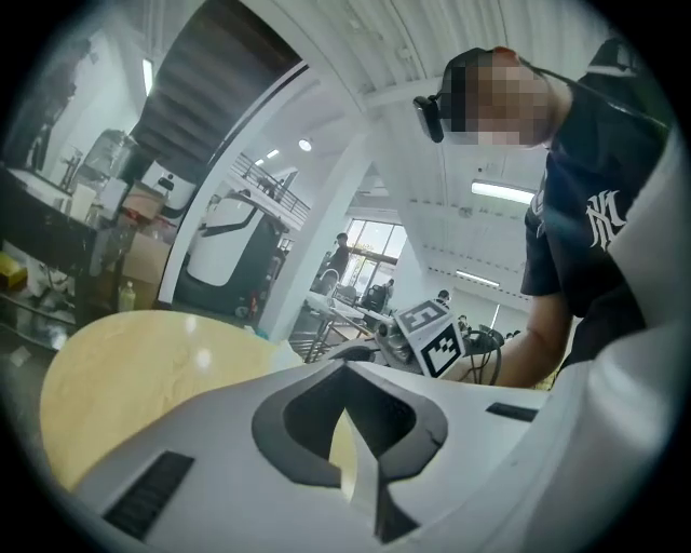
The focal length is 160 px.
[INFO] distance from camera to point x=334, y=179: 140.0 centimeters.
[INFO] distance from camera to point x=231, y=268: 123.3 centimeters.
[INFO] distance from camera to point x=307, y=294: 141.4 centimeters.
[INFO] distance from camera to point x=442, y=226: 287.8 centimeters.
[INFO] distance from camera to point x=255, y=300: 145.3 centimeters.
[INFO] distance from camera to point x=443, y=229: 295.0 centimeters.
